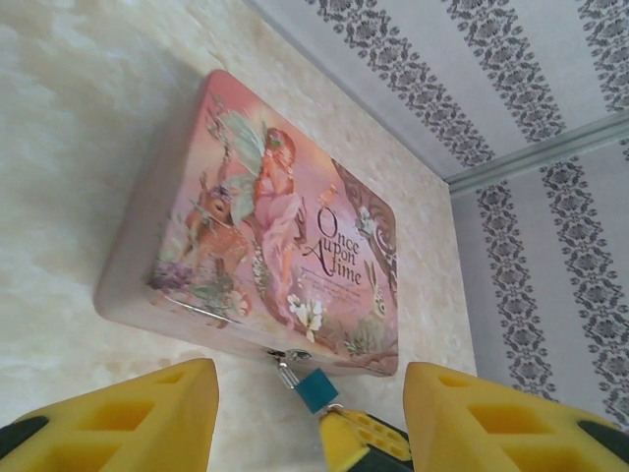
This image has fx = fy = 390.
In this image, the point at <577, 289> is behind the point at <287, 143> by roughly 14.8 inches.
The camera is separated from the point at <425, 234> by 27.2 inches.
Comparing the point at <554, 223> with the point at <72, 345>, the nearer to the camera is the point at <72, 345>.
